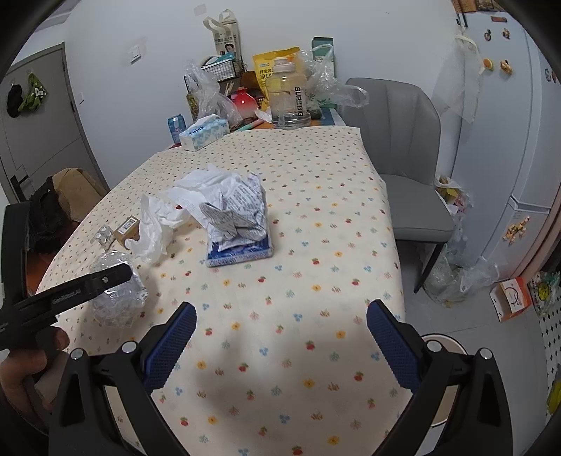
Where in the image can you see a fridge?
(508, 123)

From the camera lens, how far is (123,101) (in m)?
0.916

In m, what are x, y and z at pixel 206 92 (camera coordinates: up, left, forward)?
(0.551, 0.273, 0.626)

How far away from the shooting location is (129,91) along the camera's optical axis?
0.872m

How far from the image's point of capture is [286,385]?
0.136 metres

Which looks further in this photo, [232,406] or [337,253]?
[337,253]

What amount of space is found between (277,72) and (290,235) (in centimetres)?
51.9

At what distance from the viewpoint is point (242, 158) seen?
44.8 cm

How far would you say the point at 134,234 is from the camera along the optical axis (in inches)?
11.20

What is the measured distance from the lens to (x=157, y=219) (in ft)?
0.827

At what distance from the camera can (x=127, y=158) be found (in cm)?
123.2

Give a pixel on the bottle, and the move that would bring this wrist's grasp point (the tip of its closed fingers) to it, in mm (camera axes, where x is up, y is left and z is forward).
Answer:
[116,291], offset (-16, 170, 41)

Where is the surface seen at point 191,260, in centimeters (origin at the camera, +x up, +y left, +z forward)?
(-2.4, 10.6, 24.4)

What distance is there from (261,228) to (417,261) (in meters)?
1.158

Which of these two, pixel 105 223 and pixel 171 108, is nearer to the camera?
pixel 105 223

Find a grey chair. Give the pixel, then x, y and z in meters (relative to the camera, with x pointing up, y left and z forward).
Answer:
(403, 168), at (0.344, -0.591, 0.872)

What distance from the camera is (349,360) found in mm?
144

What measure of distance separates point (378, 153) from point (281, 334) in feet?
3.150

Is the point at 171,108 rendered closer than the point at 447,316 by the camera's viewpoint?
No

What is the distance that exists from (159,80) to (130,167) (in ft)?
2.415
